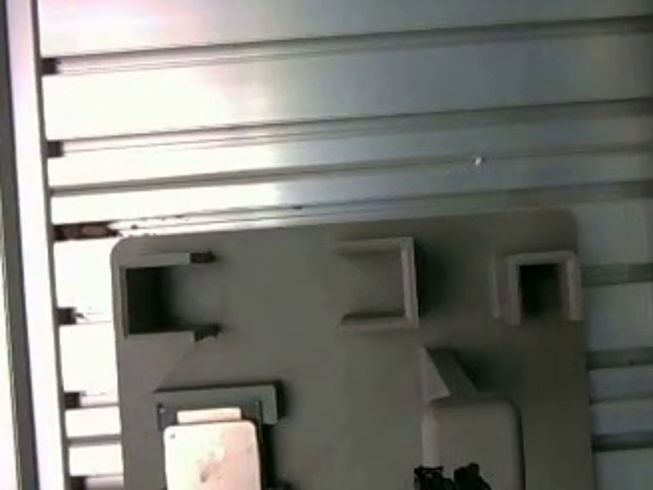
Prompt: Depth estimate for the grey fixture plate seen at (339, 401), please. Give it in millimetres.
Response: 367 mm

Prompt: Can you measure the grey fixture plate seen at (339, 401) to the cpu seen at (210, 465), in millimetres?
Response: 64 mm

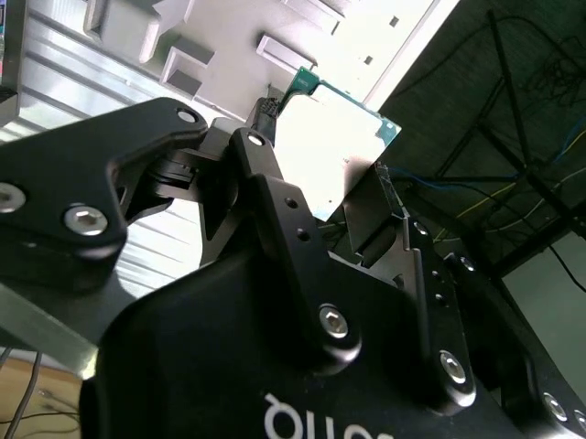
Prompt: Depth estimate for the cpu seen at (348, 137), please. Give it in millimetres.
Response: 145 mm

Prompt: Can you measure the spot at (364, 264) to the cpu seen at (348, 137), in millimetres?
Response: 51 mm

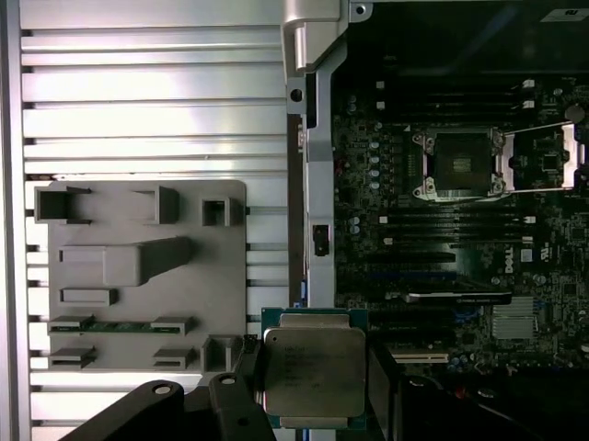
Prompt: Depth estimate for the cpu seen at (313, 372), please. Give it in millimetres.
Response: 149 mm

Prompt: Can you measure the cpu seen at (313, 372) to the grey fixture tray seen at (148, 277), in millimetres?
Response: 171 mm

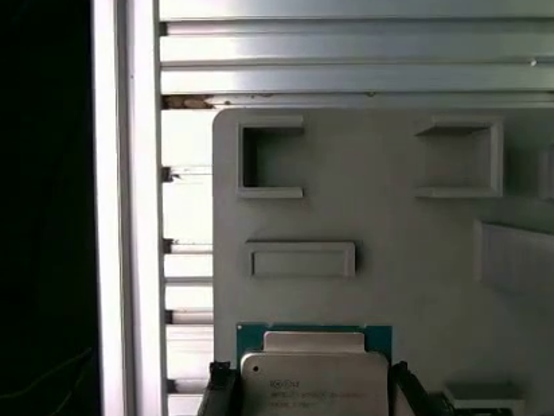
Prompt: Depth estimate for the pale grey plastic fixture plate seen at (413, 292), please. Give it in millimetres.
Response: 288 mm

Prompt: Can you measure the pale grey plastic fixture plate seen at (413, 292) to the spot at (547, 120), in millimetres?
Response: 117 mm

